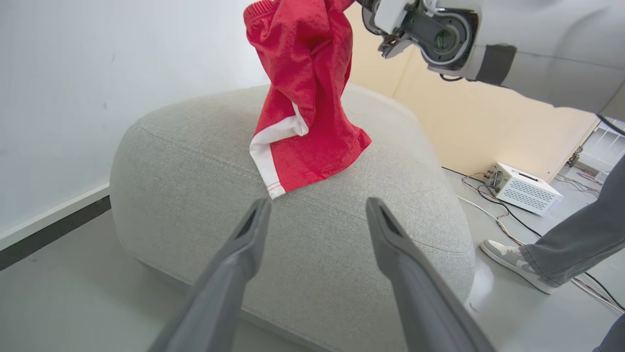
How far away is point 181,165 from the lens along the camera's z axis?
0.309m

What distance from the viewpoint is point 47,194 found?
426 millimetres

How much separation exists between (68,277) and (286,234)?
1.614ft

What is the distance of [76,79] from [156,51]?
7.45 inches

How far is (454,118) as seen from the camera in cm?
140.6

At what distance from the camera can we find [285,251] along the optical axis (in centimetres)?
29.0

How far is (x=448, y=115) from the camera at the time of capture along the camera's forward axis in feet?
4.610

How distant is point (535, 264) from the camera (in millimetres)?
809

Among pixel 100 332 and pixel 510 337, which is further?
pixel 510 337

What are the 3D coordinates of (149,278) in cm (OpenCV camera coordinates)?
(-34.5, 19.4, 49.1)

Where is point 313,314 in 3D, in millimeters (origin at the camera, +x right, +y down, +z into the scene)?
(0, 167, 311)

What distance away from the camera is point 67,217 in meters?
0.476

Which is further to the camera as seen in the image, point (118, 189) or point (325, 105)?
point (118, 189)

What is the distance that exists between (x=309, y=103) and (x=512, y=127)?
5.368 ft

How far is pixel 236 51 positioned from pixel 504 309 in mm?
1237

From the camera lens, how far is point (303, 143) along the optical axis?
0.284 metres

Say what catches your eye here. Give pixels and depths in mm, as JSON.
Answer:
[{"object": "white box", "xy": [523, 188], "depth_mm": 1337}, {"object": "seat", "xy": [195, 162], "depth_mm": 304}, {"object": "garment", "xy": [303, 98], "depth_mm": 243}]
